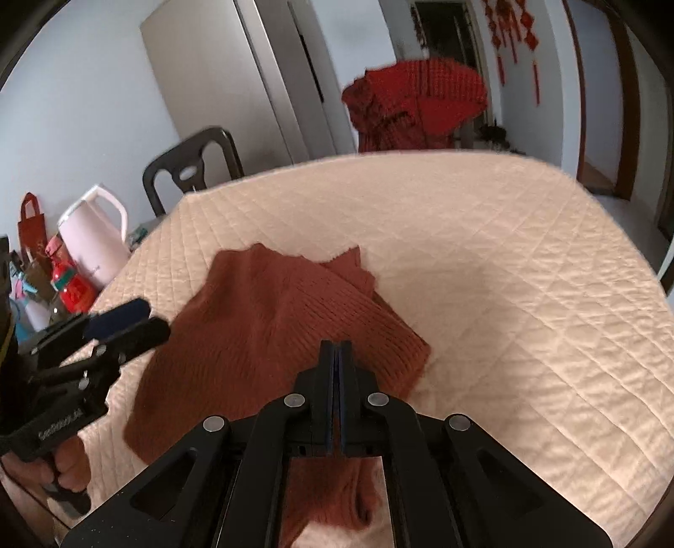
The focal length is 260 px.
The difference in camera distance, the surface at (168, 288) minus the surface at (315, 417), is 22.6 cm.
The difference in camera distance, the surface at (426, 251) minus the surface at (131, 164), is -53.7 cm.
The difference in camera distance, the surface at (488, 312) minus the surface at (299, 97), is -70.4 cm.
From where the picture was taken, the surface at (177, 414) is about 13.1 cm away.
